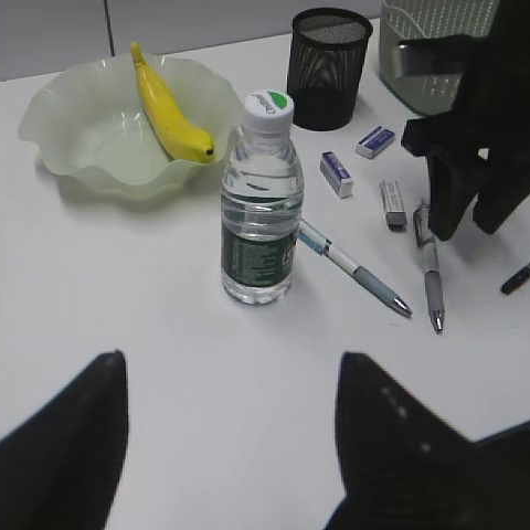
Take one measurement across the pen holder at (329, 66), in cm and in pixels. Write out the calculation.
Real size ≈ 7.5 cm
Edge pixels: (289, 66), (361, 73)
Apparent size = √((361 − 289)² + (73 − 66)²) = 72 px
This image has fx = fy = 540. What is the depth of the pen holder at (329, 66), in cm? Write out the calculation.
Distance = focal length × real size ÷ apparent size = 540 × 7.5 ÷ 72 = 56.2 cm
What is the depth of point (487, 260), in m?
0.469
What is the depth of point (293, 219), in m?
0.372
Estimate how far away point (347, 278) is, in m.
0.454
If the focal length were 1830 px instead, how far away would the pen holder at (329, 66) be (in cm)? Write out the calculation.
Distance = focal length × real size ÷ apparent size = 1830 × 7.5 ÷ 72 = 190.6 cm
